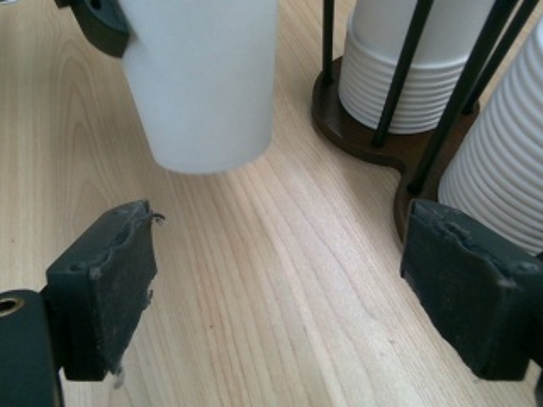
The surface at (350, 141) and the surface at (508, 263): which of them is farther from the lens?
surface at (350, 141)
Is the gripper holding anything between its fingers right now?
No, the gap between them is empty.
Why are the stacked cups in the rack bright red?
They aren't red, they're white.
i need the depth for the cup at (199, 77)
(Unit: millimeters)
119
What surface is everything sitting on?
A light wood-grain tabletop.
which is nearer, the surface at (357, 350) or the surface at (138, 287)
surface at (138, 287)
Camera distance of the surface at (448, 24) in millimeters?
176
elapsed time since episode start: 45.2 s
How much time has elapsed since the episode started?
45.2 s
